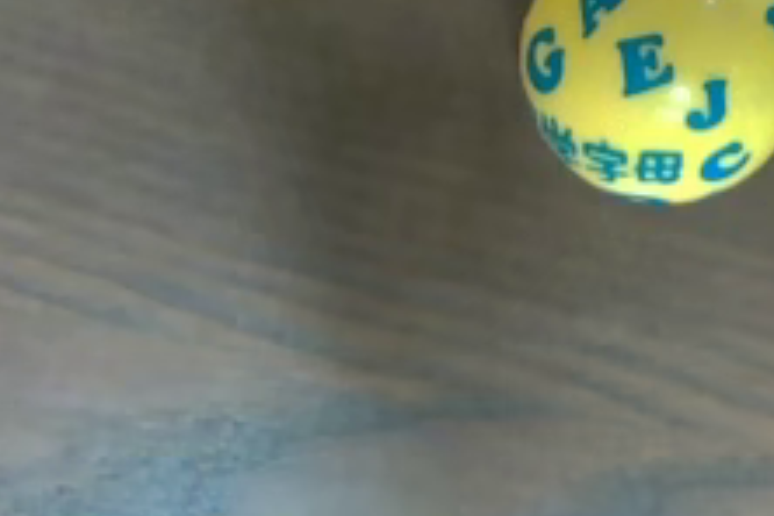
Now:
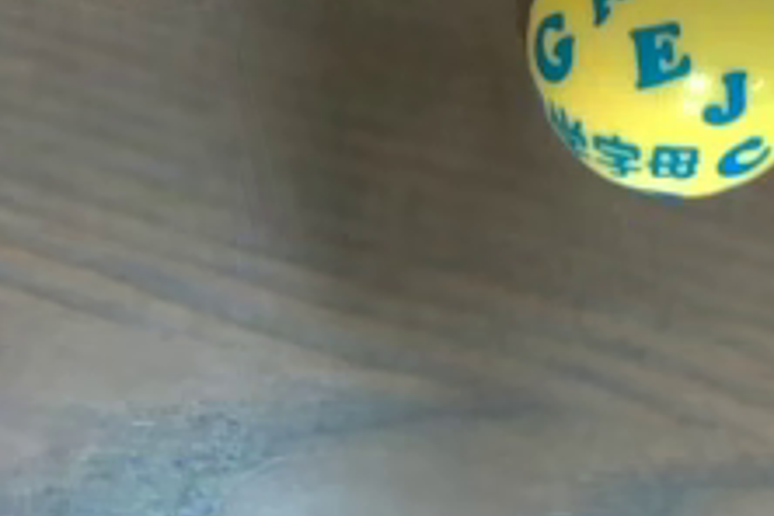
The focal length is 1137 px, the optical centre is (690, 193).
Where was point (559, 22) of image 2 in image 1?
[550, 36]
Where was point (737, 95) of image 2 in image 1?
[718, 102]
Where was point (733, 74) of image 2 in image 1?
[714, 82]
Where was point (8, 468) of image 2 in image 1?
[21, 469]
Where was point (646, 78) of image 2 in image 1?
[632, 86]
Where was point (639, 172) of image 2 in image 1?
[626, 177]
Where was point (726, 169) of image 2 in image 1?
[709, 173]
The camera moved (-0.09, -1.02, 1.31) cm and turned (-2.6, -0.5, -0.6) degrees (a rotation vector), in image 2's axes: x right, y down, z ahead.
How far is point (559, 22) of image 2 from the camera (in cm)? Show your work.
In image 1: (550, 36)
Lens distortion: small
Corrected for the turn = (550, 36) rotated by (2.6, 0.5, 0.6) degrees = (561, -18)
Disparity in y = -18 − 22 = -40 px
Pixels from centre = -18 − 193 = -211 px
Depth = (focal length × move down − pixels from centre × move ahead) ÷ disparity = (1137 × (-1.02) − (-211) × 1.31) ÷ (-40) = (-1159.74 − (-276.41)) ÷ (-40) = -883.33 ÷ (-40) = 22.1 cm
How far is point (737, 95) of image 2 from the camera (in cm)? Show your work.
In image 1: (718, 102)
Lens distortion: small
Corrected for the turn = (718, 102) rotated by (2.6, 0.5, 0.6) degrees = (729, 50)
Disparity in y = 50 − 95 = -45 px
Pixels from centre = 50 − 193 = -143 px
Depth = (focal length × move down − pixels from centre × move ahead) ÷ disparity = (1137 × (-1.02) − (-143) × 1.31) ÷ (-45) = (-1159.74 − (-187.33)) ÷ (-45) = -972.41 ÷ (-45) = 21.6 cm
